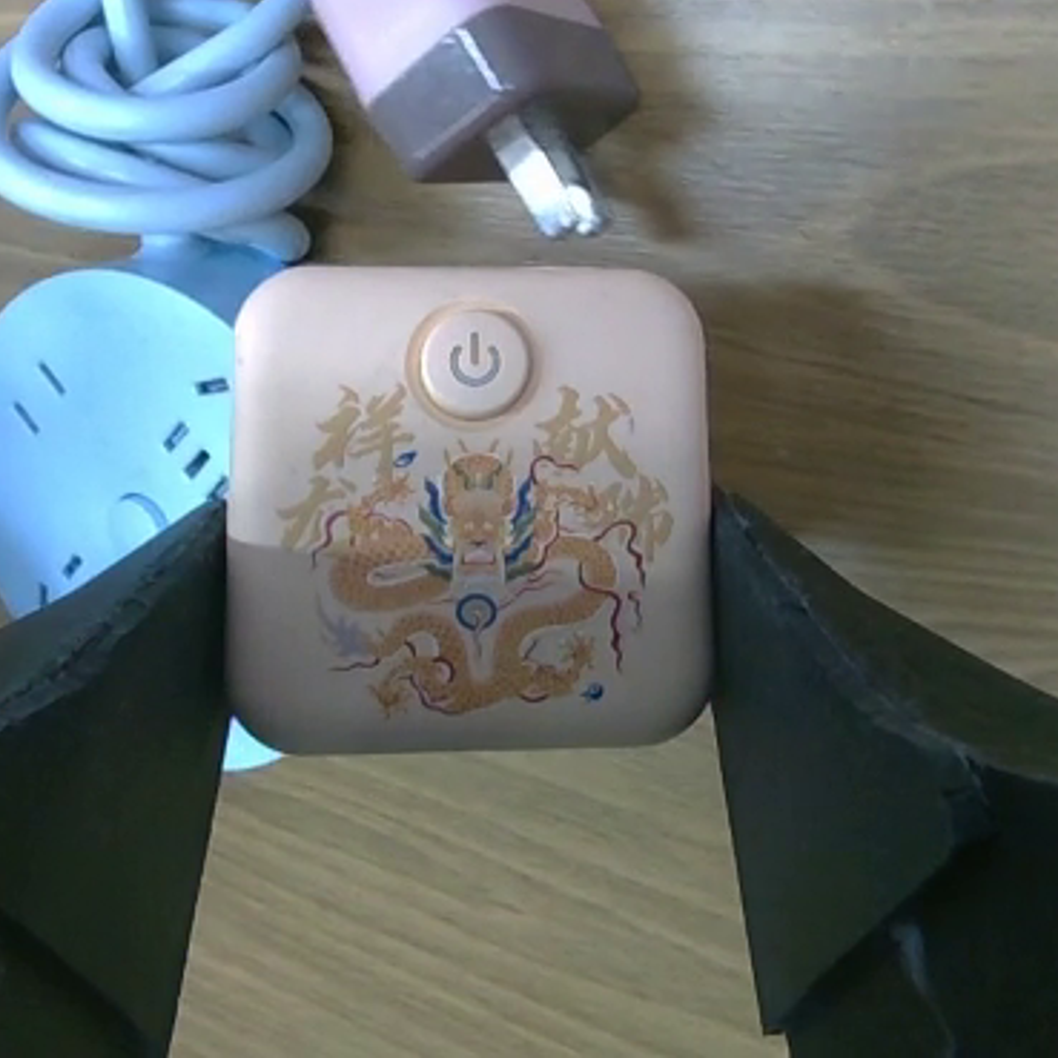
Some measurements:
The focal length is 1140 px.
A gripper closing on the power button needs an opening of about 1.2 centimetres.
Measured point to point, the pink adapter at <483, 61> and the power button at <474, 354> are 4.5 centimetres apart.
